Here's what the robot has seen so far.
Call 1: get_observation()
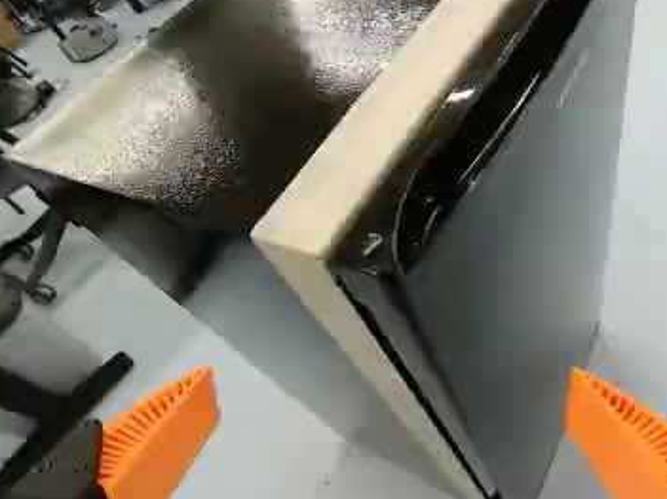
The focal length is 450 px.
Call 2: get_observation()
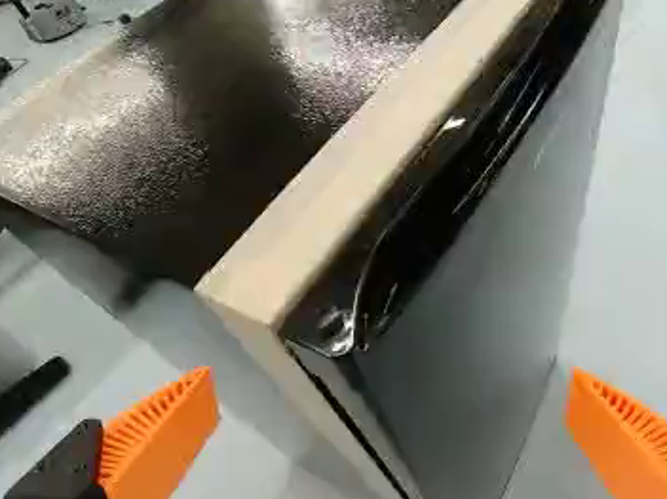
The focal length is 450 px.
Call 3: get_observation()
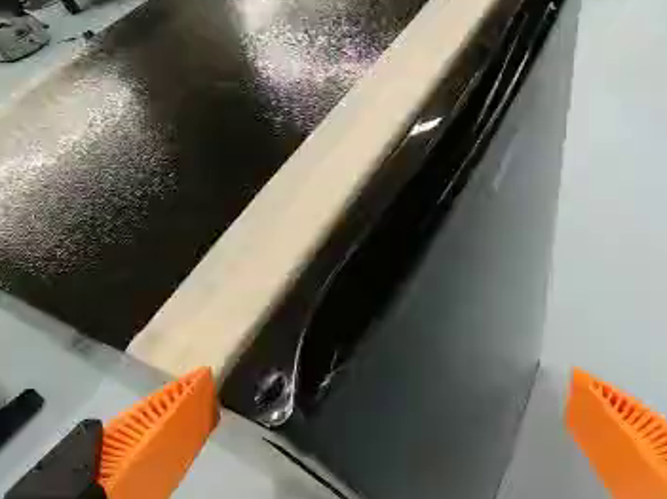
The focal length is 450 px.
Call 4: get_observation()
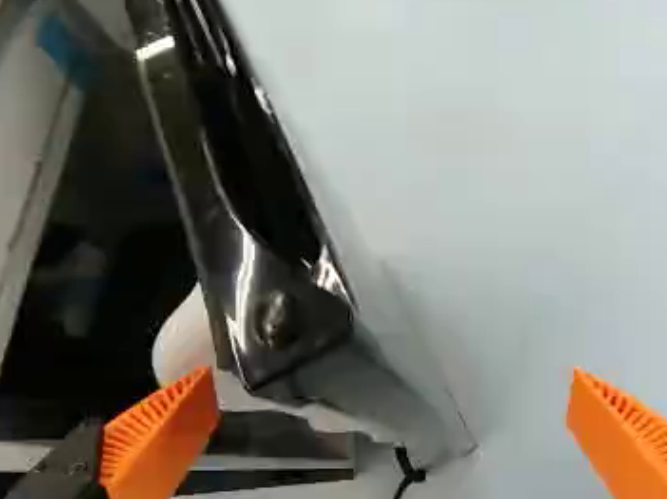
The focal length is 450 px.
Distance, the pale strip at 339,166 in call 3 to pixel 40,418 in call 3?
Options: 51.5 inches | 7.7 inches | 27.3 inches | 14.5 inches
51.5 inches
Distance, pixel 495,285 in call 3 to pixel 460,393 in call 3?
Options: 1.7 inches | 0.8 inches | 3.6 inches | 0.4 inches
3.6 inches
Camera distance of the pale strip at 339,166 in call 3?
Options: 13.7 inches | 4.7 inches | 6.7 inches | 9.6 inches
9.6 inches
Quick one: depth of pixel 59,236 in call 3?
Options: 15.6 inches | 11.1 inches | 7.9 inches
11.1 inches
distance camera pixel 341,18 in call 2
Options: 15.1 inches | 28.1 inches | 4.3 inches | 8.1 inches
15.1 inches
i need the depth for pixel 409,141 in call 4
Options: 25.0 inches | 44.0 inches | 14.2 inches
44.0 inches
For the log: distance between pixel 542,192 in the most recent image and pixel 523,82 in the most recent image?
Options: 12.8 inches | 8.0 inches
12.8 inches
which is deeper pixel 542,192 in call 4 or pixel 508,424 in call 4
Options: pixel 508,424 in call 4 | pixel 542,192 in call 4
pixel 542,192 in call 4
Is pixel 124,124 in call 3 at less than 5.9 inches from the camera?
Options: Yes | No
No
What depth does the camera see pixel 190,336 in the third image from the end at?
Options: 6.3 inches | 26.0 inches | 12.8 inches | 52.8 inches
12.8 inches
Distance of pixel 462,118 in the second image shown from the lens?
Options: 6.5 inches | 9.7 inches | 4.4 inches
9.7 inches
